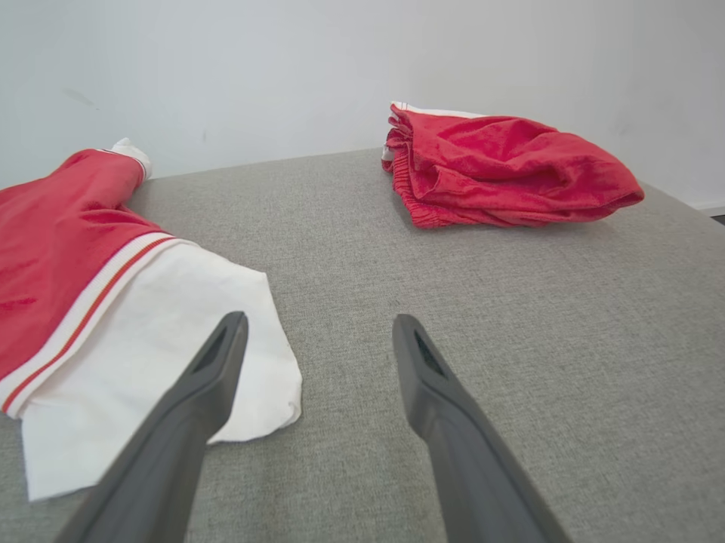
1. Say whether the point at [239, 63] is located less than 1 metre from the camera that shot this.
Yes.
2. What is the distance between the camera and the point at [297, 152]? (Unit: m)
0.594 metres from the camera.
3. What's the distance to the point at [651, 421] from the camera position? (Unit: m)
Roughly 0.164 metres.
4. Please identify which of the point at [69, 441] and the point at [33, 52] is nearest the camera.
The point at [69, 441], it seems.
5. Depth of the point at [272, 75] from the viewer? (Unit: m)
Close to 0.522 metres.
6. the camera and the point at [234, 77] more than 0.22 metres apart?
Yes.
